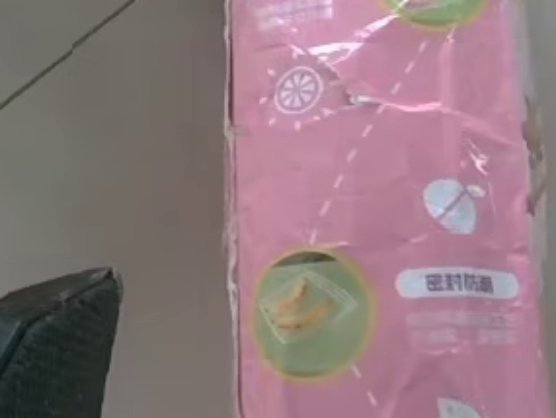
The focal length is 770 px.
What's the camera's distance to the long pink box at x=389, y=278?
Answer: 12.8 cm
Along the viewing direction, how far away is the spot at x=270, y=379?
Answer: 12.8 cm
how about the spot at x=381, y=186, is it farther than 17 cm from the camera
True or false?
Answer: false
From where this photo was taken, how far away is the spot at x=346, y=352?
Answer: 12.5 cm
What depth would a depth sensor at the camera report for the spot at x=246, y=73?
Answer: 15.2 cm
